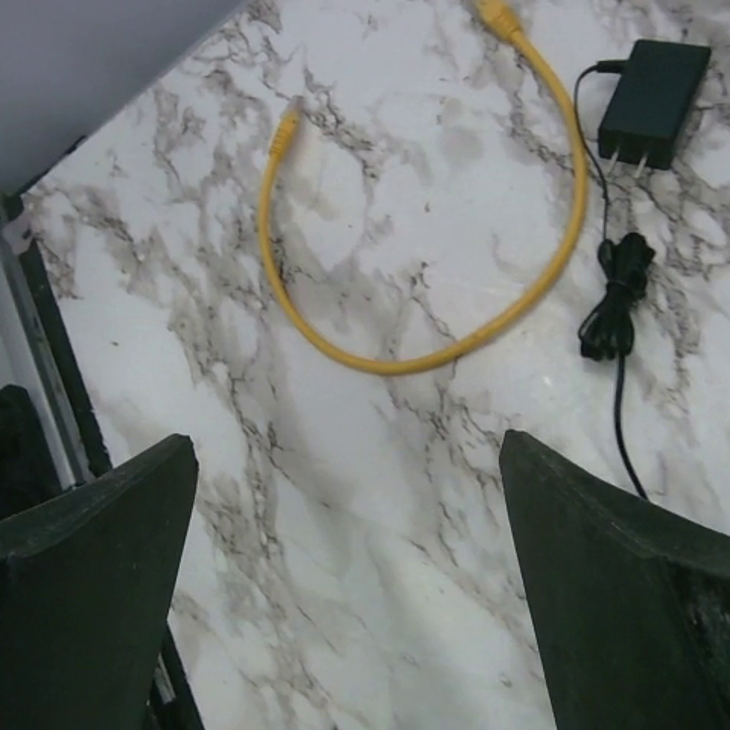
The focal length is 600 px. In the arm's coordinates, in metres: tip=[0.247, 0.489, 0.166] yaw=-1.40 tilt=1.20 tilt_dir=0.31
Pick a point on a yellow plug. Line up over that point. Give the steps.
Yellow plug: at (288, 125)
Spot straight below the gripper: (465, 497)
Offset right in the image ≈ -0.088 m
Offset up in the image ≈ 0.217 m
Image right, in the arm's axes = (cos(yaw), sin(yaw)) = (cos(-1.40), sin(-1.40)) = (0.170, -0.985)
Image up, in the arm's axes = (-sin(yaw), cos(yaw)) = (0.985, 0.170)
Move = offset right × image right + offset up × image up = -0.088 × (0.170, -0.985) + 0.217 × (0.985, 0.170) = (0.199, 0.124) m
New position = tip + move = (0.247, 0.489) + (0.199, 0.124) = (0.446, 0.613) m
Distance to move = √(0.199² + 0.124²) = 0.234 m
Lined up already (within 0.02 m)? 0.234 ≥ 0.02, so no
